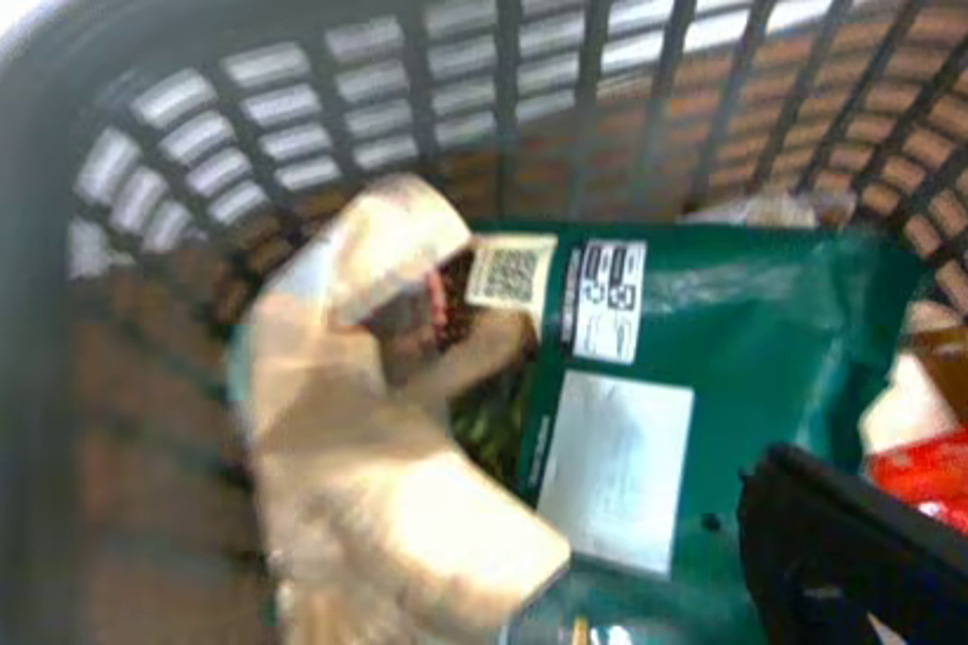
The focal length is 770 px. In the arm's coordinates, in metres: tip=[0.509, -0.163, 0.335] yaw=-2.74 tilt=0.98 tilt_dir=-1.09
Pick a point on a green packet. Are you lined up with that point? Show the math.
Green packet: at (717, 330)
Where the gripper would land if lowered straight down: (431, 589)
Gap right in the image ≈ 0.099 m
Gap up in the image ≈ 0.079 m
Image right, in the arm's axes = (cos(yaw), sin(yaw)) = (cos(-2.74), sin(-2.74)) = (-0.920, -0.391)
Image up, in the arm's axes = (-sin(yaw), cos(yaw)) = (0.391, -0.920)
Move = gap right × image right + gap up × image up = 0.099 × (-0.920, -0.391) + 0.079 × (0.391, -0.920) = (-0.060, -0.111) m
New position = tip + move = (0.509, -0.163) + (-0.060, -0.111) = (0.449, -0.274) m
Length of the move = √((-0.060)² + (-0.111)²) = 0.126 m
Lined up (within 0.02 m)? 0.126 ≥ 0.02, so no
